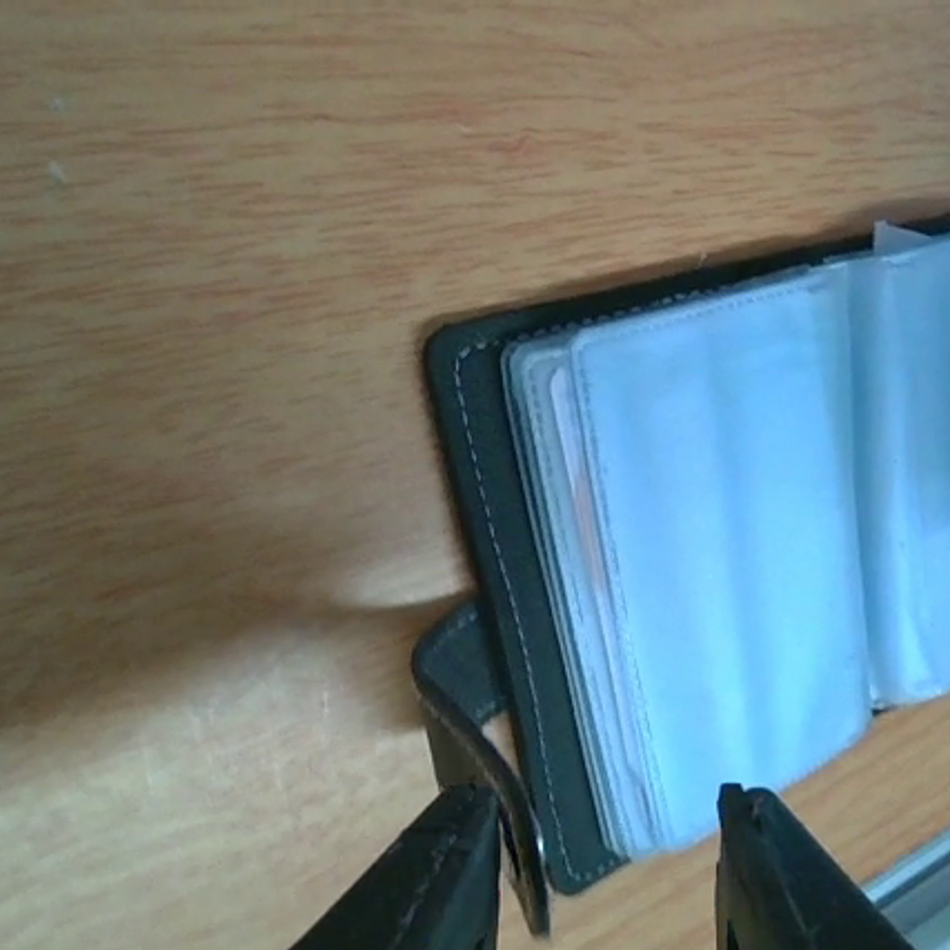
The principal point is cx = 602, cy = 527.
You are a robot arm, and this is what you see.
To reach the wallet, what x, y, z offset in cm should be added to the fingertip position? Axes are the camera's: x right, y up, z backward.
(2.5, 3.2, -6.0)
